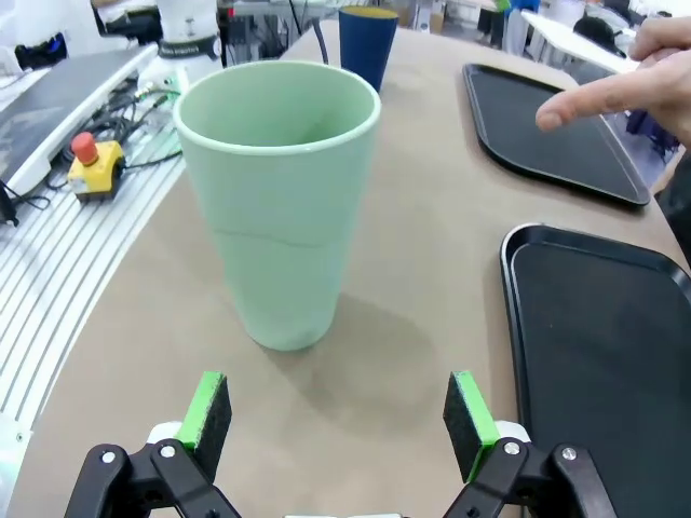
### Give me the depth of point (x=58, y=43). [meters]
1.632 m

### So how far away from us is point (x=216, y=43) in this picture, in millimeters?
643 mm

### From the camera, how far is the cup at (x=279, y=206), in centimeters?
14.4 cm

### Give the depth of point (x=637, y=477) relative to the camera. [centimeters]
19.3 cm

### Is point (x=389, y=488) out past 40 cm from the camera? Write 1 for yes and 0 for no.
0

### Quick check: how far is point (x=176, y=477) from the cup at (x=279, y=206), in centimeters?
10.1 cm

